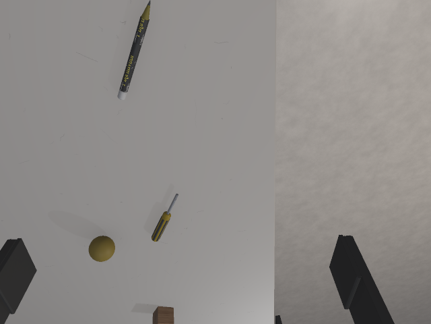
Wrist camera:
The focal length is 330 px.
**Question:** Of the block at (163, 315) and the pen at (134, 52), which sits deeper in the scene?
**Answer:** the block

**Question:** How far away does the ball at (101, 248) sit from the point where this was shot?
**Answer:** about 50.0 centimeters

**Question:** How far off is pixel (392, 1) from whoever took this picture?
**Answer:** about 106.1 centimeters

**Question:** For this image, is pixel (25, 237) less than 30 centimeters away from the camera?
**Answer:** no

**Question:** Find the real distance, not the image one, between the ball at (101, 248) and pixel (329, 126).
**Answer:** about 112.5 centimeters

